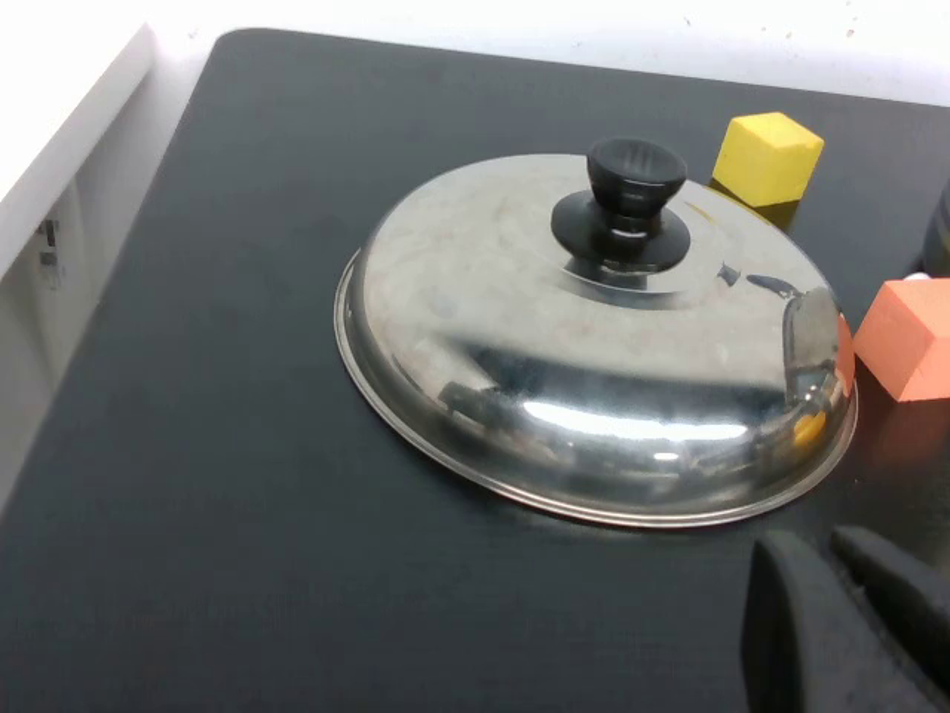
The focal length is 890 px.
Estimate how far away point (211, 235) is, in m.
0.39
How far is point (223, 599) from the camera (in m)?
0.25
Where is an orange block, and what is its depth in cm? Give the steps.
Pixel: (901, 342)
Edge pixels: (902, 281), (902, 400)
Apparent size = 400 - 281 = 119 px
Physical size ~ 4.9 cm
Distance = focal length * physical size / apparent size = 890 * 4.9 / 119 = 36.6 cm
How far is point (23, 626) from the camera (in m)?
0.24
